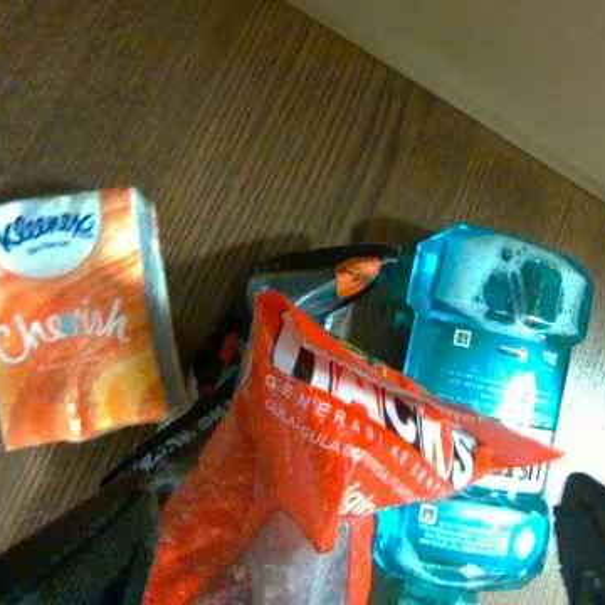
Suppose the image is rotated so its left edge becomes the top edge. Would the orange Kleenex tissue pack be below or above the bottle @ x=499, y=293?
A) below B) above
B) above
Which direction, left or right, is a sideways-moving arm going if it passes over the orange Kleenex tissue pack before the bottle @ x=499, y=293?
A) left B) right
B) right
